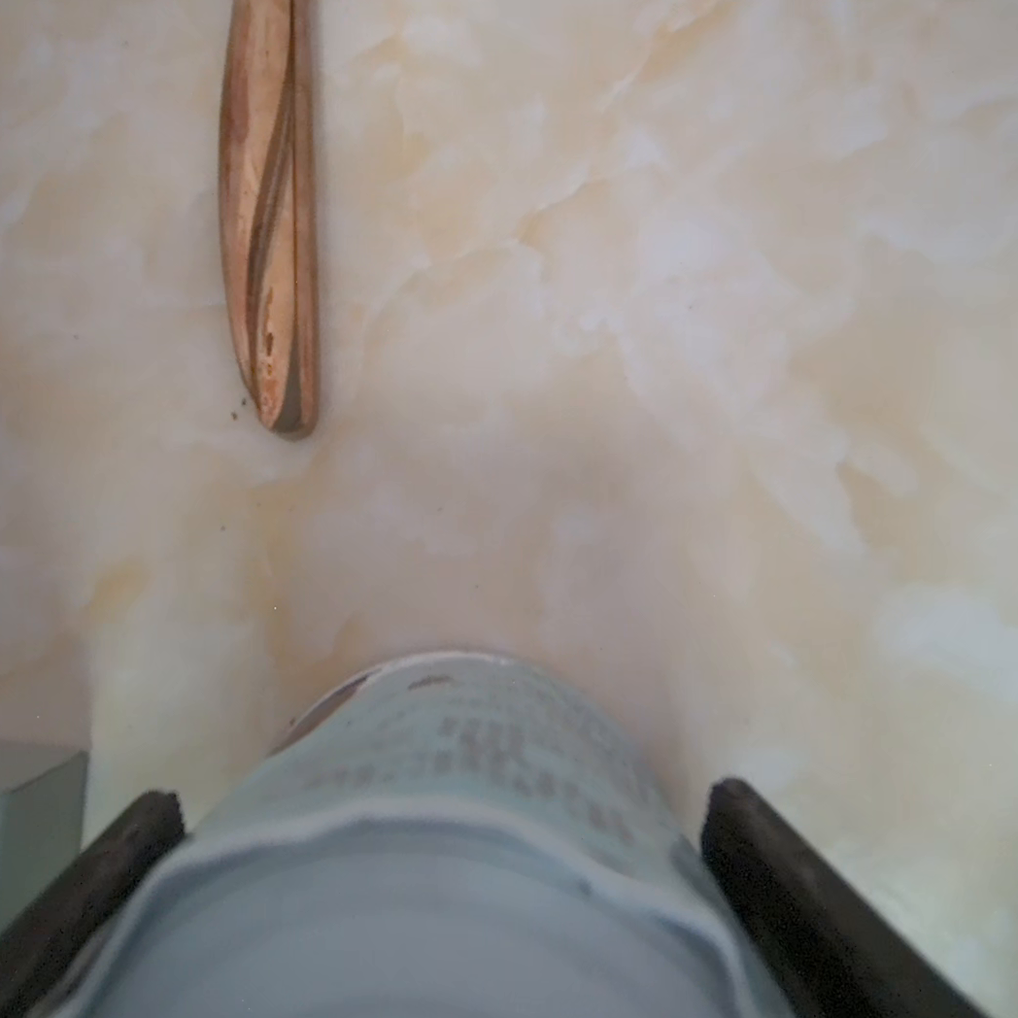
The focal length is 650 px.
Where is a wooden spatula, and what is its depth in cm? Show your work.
Location: (267, 195)
Edge pixels: (219, 165), (312, 162)
Span in the image = √((312 - 219)² + (165 - 162)²) = 93 px
Real span ≈ 1.8 cm
Distance = focal length × real span / span in the image = 650 × 1.8 / 93 = 12.6 cm
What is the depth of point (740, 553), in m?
0.109
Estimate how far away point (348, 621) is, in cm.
11.5
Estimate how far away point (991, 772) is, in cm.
10.2
